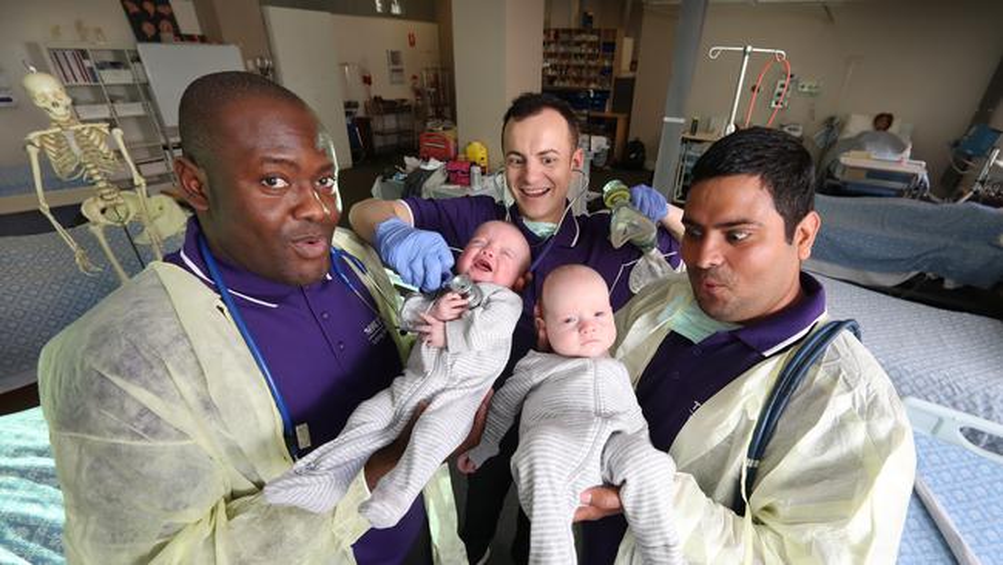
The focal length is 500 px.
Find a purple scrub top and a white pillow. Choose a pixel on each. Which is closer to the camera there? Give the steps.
Purple scrub top: pixel (551, 249), depth ~ 110.5 cm
White pillow: pixel (867, 125), depth ~ 349.5 cm
Compare the depths: 110.5 < 349.5
Answer: purple scrub top
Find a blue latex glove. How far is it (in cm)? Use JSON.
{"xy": [414, 253], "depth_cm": 89.2}
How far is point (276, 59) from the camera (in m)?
4.072
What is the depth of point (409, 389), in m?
0.754
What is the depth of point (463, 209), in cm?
121.1
